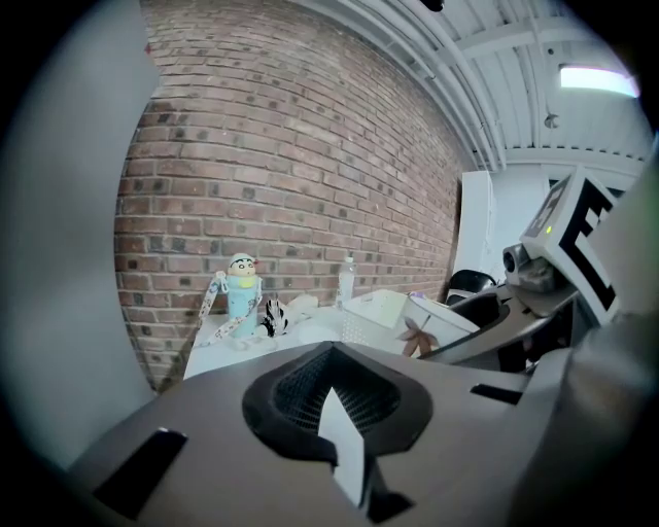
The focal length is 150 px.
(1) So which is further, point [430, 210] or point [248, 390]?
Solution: point [430, 210]
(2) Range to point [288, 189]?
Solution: 49.6 cm
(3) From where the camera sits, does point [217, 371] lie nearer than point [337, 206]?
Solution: yes
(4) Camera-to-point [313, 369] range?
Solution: 8.1 cm
